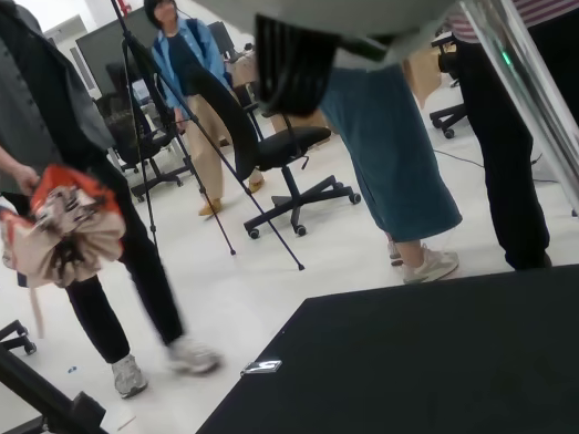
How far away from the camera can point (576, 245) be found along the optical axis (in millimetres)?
2323

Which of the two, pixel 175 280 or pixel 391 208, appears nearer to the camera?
pixel 391 208

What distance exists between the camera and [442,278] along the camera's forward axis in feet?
8.017

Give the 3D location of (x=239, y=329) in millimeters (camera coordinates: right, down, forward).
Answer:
(-200, 453, 2701)

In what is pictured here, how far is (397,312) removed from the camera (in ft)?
2.370

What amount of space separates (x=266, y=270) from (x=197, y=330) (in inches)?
19.16

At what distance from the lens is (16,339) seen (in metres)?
3.464

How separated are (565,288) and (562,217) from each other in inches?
80.57

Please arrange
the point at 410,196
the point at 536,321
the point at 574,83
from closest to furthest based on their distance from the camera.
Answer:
the point at 536,321
the point at 574,83
the point at 410,196

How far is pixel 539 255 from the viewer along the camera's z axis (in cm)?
198.6

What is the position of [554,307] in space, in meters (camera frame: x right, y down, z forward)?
(0.241, 0.083, 0.622)

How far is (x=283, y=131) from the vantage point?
11.981ft

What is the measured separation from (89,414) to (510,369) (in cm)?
36.6

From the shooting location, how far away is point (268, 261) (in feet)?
10.770

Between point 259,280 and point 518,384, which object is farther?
point 259,280

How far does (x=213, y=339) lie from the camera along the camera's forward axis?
8.888ft

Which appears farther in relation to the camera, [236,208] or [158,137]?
[158,137]

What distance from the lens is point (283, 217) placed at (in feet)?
12.648

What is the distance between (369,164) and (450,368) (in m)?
1.524

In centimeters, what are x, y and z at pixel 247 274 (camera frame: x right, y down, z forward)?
(-20.3, 27.6, 324.6)

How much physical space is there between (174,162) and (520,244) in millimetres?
5006

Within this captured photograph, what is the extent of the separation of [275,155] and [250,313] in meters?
0.967

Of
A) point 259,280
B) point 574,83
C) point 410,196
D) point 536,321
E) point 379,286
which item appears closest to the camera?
point 536,321
